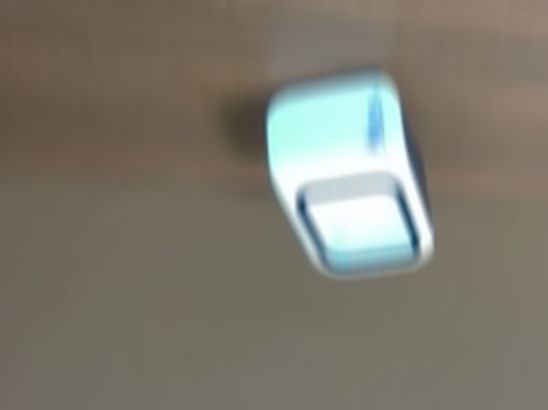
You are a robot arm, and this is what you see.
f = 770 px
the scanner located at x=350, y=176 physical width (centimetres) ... 9
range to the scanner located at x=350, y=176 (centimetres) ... 48
